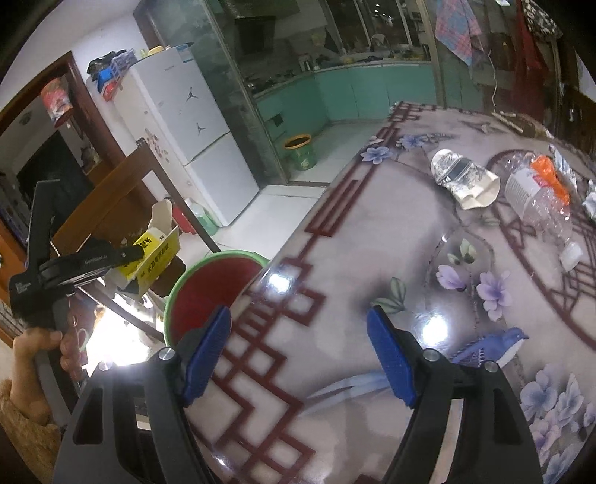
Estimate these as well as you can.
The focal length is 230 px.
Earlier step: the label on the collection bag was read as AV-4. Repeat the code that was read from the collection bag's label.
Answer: AV-4
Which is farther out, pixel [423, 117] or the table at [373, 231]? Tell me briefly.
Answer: Pixel [423, 117], by depth.
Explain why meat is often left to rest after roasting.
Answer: Resting lets the juices settle back through the meat, so less runs out when it is carved.
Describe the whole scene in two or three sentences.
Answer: A decorated table with some discarded packaging on it fills much of a home dining area, with a kitchen behind it. A hand on the left holds a black gripper that is gripping a yellow and white package near an open bin. A white fridge stands against the wall in the background.
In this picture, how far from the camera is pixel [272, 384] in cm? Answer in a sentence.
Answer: Pixel [272, 384] sits about 17.9 centimetres away.
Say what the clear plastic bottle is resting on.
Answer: The clear plastic bottle is resting on the table.
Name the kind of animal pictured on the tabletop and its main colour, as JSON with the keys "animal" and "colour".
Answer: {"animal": "bird", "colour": "blue"}
